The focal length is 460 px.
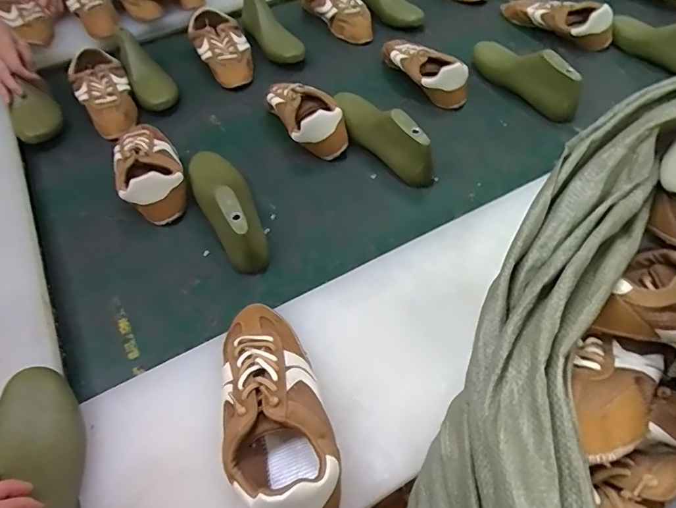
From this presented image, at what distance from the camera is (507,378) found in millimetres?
315

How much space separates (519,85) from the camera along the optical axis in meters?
0.86

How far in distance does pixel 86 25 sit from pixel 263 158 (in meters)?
0.62

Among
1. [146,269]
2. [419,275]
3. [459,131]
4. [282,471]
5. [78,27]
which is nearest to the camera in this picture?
[282,471]

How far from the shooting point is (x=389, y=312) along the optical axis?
0.58 meters

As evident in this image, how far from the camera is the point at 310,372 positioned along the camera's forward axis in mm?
484

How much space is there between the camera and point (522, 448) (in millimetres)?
287

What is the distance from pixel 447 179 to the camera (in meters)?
0.77

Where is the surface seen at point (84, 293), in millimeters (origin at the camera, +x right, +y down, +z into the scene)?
(-354, 56, 643)

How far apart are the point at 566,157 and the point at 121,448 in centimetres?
52.2

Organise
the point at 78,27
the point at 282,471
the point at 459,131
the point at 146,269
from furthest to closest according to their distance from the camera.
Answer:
the point at 78,27 → the point at 459,131 → the point at 146,269 → the point at 282,471

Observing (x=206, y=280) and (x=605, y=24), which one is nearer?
(x=206, y=280)

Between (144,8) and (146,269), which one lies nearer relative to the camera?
(146,269)

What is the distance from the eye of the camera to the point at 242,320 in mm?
531

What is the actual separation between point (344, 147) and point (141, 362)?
0.47 m

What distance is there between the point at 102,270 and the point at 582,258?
617 millimetres

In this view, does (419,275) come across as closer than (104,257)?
Yes

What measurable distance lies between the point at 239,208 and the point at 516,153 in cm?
49.5

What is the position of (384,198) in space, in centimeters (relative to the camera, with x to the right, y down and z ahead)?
(7.5, -9.0, 74.9)

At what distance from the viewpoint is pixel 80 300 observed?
63.8cm

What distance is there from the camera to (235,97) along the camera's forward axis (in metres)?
0.96

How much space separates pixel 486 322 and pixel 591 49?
89.3cm

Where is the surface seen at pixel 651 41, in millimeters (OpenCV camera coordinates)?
(643, -435, 944)
